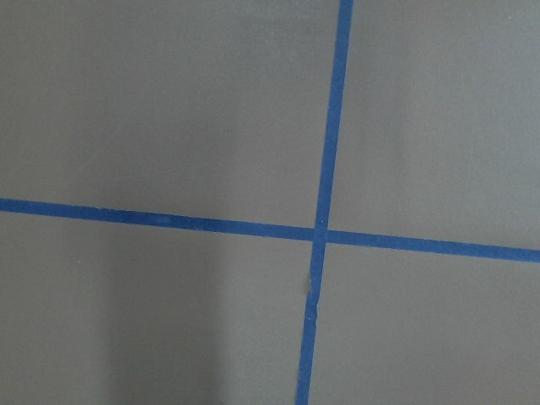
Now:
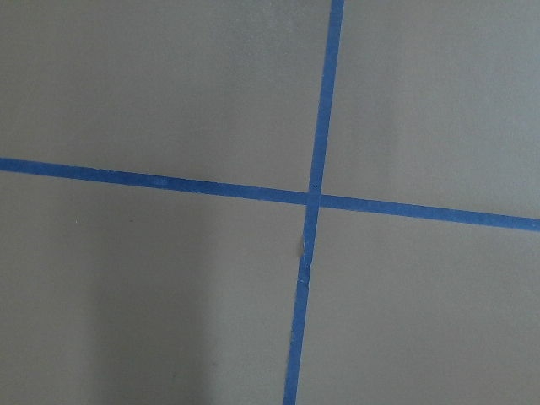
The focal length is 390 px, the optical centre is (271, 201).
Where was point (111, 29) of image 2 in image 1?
[109, 64]
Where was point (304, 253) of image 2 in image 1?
[311, 290]
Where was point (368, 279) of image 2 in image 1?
[377, 316]
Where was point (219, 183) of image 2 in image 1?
[223, 220]
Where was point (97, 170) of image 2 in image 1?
[99, 210]
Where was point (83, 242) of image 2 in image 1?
[86, 282]
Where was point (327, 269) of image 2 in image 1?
[335, 306]
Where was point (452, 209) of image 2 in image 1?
[465, 243]
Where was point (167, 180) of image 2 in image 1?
[170, 218]
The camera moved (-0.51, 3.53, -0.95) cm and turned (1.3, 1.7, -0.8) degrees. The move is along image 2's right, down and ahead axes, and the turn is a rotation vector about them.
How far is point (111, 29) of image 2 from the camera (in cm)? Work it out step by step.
Match in image 1: (109, 64)
Lens distortion: small
With the camera's turn undone = (109, 64) rotated by (-1.3, -1.7, 0.8) degrees = (98, 70)
Shift in y = 70 - 29 = 41 px
Pixels from centre = 70 - 201 = -131 px
Depth = (focal length × move down - pixels from centre × move ahead) / shift = (390 × 3.53 - (-131) × (-0.95)) / 41 = (1376.7 - 124.45) / 41 = 1252.25 / 41 = 30.5 cm
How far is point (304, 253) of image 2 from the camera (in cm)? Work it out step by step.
Match in image 1: (311, 290)
Lens distortion: small
With the camera's turn undone = (311, 290) rotated by (-1.3, -1.7, 0.8) degrees = (298, 300)
Shift in y = 300 - 253 = 47 px
Pixels from centre = 300 - 201 = 99 px
Depth = (focal length × move down - pixels from centre × move ahead) / shift = (390 × 3.53 - 99 × (-0.95)) / 47 = (1376.7 - (-94.05)) / 47 = 1470.75 / 47 = 31.3 cm
